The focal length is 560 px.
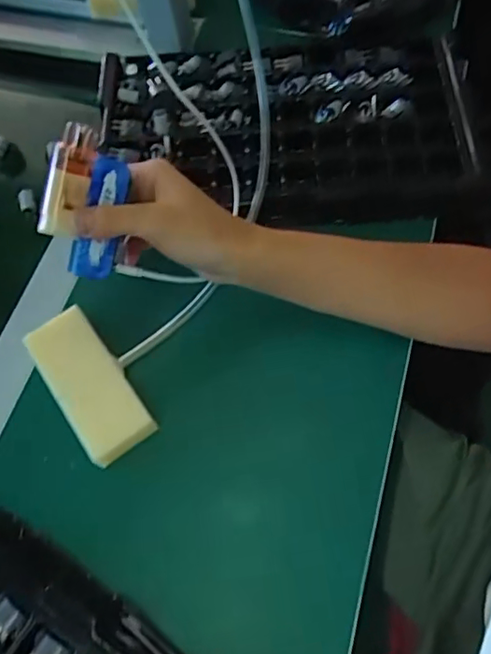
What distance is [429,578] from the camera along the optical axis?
50.9cm

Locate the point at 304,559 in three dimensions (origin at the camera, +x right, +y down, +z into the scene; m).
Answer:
(0.049, 0.189, 0.459)

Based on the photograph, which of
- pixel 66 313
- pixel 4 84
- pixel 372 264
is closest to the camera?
pixel 372 264

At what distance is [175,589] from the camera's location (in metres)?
0.446

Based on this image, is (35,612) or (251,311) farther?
(251,311)

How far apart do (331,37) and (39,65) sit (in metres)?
0.378

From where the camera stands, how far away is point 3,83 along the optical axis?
665mm

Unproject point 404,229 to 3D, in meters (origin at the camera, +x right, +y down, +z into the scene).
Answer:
(0.147, -0.089, 0.506)

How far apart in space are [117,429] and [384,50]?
44.1cm

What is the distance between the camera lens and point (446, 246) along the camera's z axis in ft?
1.394

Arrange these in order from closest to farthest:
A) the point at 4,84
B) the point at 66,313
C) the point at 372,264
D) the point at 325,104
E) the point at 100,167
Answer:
1. the point at 100,167
2. the point at 372,264
3. the point at 66,313
4. the point at 325,104
5. the point at 4,84

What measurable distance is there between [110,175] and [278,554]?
319mm

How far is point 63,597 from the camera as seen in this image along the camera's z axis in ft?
1.229

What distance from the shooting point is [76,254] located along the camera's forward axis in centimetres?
36.3

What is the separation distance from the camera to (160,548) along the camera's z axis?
1.479ft

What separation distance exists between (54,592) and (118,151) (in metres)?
0.368

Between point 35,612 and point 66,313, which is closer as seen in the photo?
point 35,612

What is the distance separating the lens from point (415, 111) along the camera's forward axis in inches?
20.14

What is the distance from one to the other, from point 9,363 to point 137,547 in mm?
194

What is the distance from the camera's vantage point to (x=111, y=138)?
0.527m

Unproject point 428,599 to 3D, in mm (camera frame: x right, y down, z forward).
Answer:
(164, 243, 500)

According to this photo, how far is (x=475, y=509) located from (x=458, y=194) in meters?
0.297

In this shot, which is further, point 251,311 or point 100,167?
point 251,311
